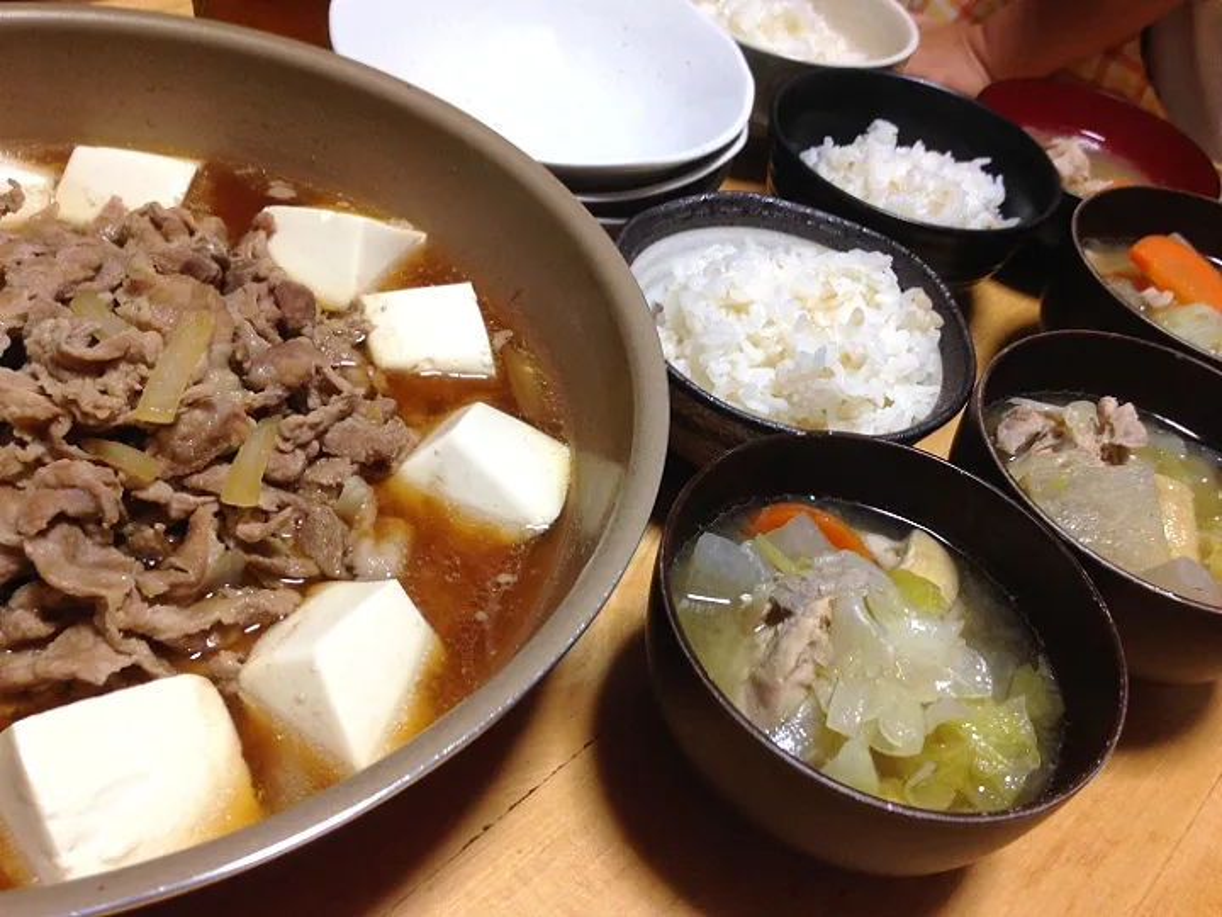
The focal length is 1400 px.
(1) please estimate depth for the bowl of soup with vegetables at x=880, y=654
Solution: The camera is 339 mm from the bowl of soup with vegetables at x=880, y=654.
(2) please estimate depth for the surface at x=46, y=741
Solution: The camera is 292 mm from the surface at x=46, y=741.
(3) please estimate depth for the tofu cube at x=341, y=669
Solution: The camera is 317 mm from the tofu cube at x=341, y=669.
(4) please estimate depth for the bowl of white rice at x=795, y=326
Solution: The camera is 436 mm from the bowl of white rice at x=795, y=326.
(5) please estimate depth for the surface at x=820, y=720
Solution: The camera is 332 mm from the surface at x=820, y=720.
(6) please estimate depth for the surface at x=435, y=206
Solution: The camera is 434 mm from the surface at x=435, y=206.
